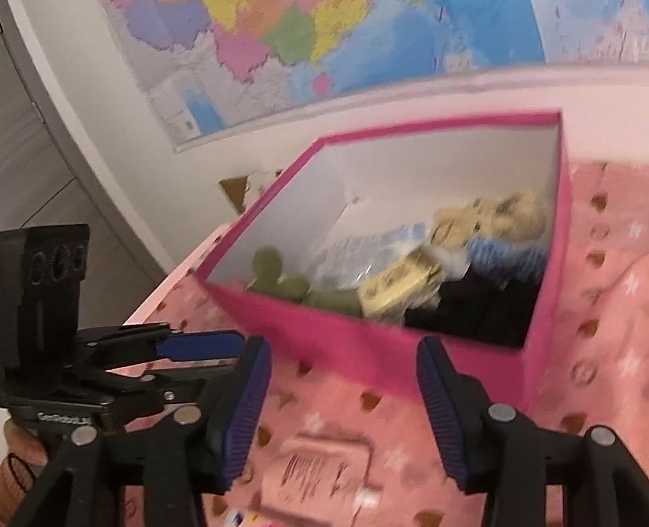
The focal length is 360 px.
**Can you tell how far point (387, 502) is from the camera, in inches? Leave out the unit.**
8.0

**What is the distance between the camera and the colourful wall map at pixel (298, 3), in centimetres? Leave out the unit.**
34.3

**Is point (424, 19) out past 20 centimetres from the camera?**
yep

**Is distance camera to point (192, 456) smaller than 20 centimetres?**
yep

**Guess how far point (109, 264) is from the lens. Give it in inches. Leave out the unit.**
51.6

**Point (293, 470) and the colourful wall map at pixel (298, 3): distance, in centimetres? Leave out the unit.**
46.5

